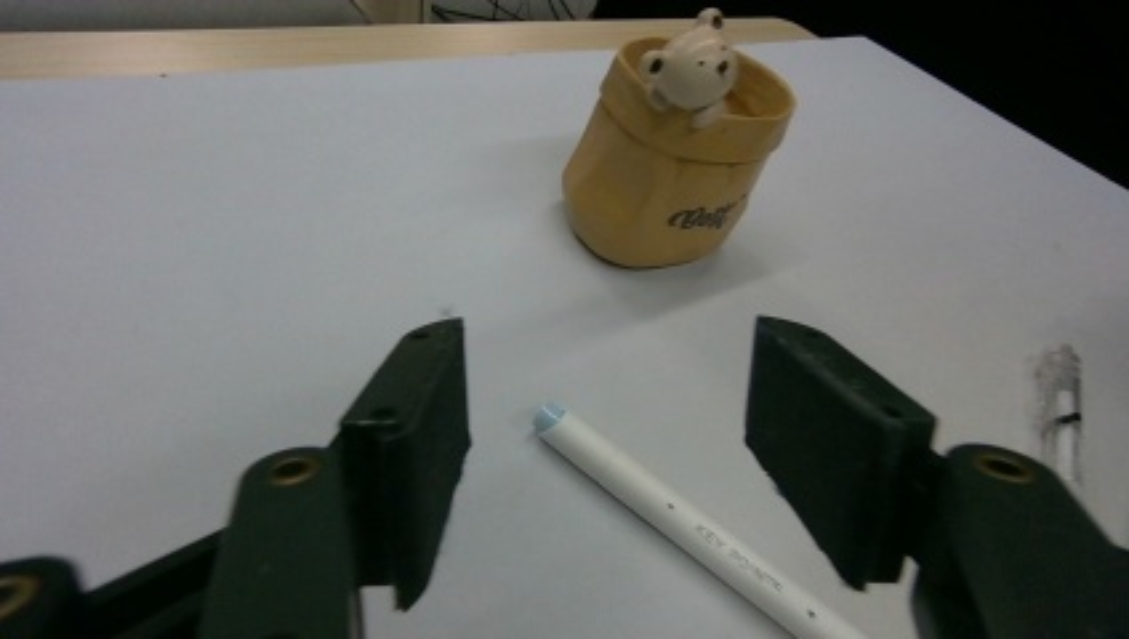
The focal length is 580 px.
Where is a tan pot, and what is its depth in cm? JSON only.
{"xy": [661, 177], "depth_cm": 23.0}
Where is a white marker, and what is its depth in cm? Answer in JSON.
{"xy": [738, 565], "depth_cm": 16.8}
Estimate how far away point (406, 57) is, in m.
0.393
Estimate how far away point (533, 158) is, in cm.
31.0
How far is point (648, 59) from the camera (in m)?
0.196
